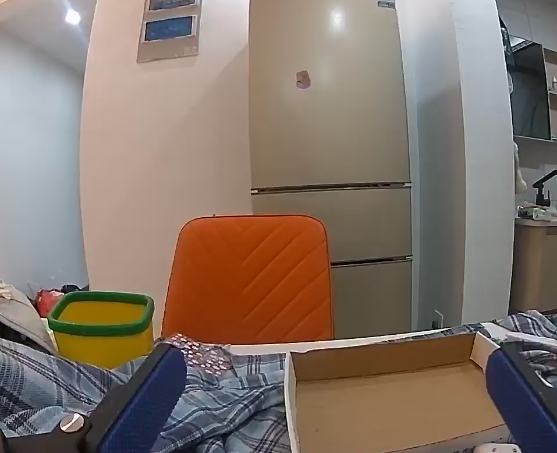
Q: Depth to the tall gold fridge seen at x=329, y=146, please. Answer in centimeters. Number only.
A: 109.5
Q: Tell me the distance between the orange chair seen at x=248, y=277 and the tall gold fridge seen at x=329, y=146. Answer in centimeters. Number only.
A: 56.3
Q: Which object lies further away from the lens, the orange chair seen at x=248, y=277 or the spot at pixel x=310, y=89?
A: spot at pixel x=310, y=89
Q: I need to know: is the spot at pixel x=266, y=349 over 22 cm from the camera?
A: yes
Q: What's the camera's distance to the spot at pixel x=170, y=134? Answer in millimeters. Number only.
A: 1585
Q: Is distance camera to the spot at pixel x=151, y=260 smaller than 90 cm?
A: no
